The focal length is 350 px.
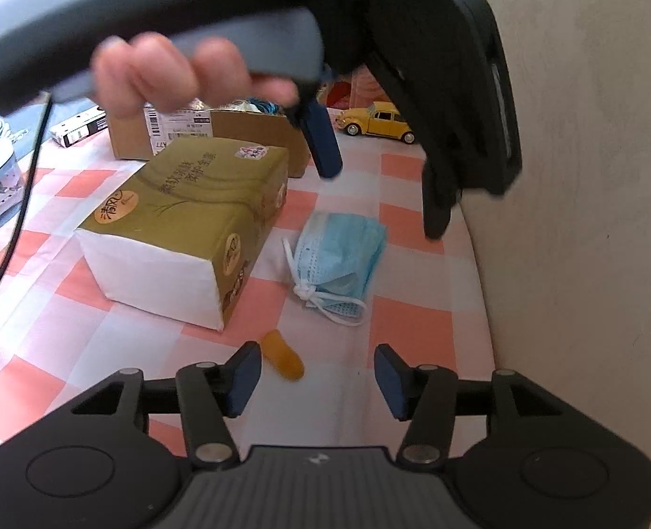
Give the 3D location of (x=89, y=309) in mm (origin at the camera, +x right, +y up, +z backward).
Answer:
(-157, -29, -196)

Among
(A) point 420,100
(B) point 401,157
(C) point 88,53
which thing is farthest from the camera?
(B) point 401,157

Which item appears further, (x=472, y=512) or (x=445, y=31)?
(x=445, y=31)

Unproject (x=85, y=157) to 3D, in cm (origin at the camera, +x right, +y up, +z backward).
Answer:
(-29.8, 13.4, -34.9)

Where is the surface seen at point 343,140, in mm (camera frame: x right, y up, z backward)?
(23, 153, -414)

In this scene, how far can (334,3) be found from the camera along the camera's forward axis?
93mm

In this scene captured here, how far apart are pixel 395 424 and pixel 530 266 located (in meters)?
0.123

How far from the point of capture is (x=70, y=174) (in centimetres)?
31.9

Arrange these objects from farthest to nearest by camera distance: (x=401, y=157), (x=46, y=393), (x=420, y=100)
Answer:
(x=401, y=157), (x=46, y=393), (x=420, y=100)

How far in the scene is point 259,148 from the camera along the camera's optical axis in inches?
9.66

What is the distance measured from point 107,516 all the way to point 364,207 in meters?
0.293

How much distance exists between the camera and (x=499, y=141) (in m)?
0.103

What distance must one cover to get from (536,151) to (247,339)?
0.723 feet

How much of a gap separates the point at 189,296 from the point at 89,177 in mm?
254

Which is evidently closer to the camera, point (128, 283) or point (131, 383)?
point (131, 383)

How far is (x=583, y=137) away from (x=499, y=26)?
7.97 inches

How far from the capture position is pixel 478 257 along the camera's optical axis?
0.275 m

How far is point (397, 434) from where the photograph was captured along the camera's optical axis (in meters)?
0.162

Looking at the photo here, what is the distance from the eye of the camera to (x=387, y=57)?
107mm

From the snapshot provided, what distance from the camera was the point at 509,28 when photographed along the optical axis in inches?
9.17

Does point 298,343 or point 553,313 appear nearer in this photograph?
point 553,313

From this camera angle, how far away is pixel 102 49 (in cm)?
6.3
